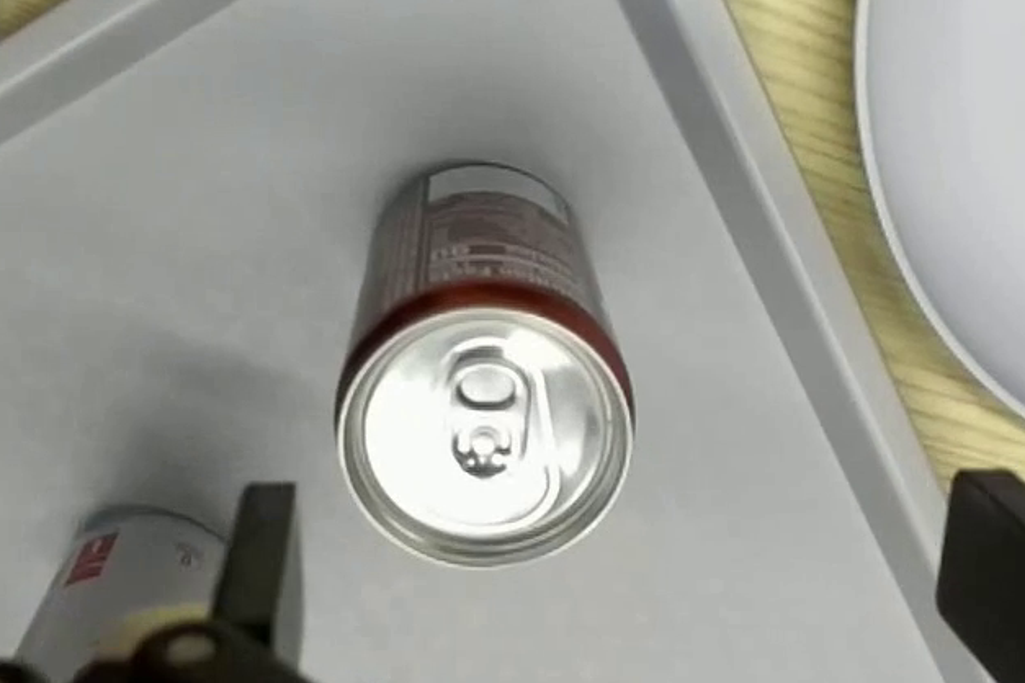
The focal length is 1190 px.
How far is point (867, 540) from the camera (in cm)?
34.3
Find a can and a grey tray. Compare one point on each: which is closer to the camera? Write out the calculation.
Can: pixel (486, 391), depth: about 21.6 cm
Grey tray: pixel (5, 330), depth: about 32.9 cm
Depths: 21.6 < 32.9
Answer: can
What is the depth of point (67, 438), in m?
0.341
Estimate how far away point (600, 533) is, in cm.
34.6
